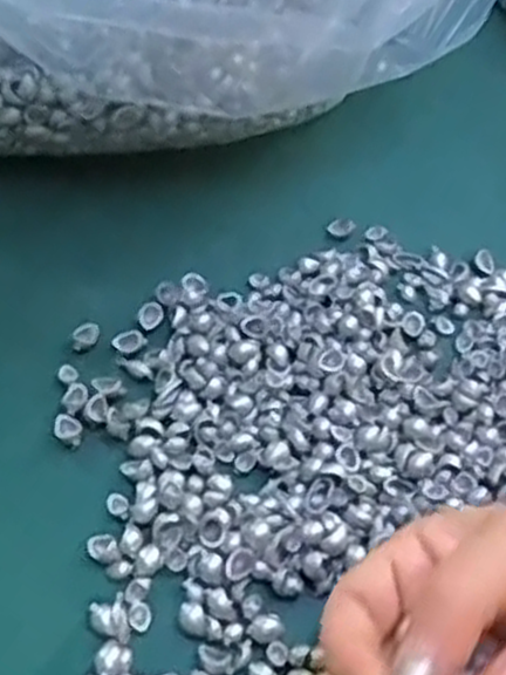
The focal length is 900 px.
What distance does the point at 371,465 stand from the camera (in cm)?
37.1

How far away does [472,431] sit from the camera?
382 millimetres

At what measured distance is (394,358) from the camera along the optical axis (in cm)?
39.8

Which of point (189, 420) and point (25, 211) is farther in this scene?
point (25, 211)

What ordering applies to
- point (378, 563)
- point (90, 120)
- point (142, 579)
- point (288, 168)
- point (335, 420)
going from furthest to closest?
point (288, 168) > point (90, 120) > point (335, 420) > point (142, 579) > point (378, 563)

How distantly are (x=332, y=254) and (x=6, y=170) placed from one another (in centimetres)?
16.9

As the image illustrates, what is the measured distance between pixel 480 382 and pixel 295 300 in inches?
3.57

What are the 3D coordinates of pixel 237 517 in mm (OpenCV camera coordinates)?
(-6, 68, 357)

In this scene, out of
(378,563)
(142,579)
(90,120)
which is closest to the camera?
(378,563)

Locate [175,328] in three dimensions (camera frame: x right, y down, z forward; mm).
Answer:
(-34, -5, 402)

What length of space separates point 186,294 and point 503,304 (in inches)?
5.84

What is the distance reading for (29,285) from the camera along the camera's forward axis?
1.358 feet

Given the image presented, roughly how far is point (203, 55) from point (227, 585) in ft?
0.76

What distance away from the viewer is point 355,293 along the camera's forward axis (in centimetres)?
41.4

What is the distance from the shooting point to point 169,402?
1.256 ft

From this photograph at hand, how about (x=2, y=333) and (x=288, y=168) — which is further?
(x=288, y=168)

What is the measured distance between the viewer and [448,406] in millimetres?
386

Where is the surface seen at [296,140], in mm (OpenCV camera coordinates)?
(24, -110, 486)

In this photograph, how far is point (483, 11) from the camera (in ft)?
1.41

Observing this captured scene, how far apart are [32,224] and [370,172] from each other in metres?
0.18

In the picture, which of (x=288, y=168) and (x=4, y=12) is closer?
(x=4, y=12)

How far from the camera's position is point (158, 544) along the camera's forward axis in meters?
0.35

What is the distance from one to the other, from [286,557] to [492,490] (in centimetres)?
9.0
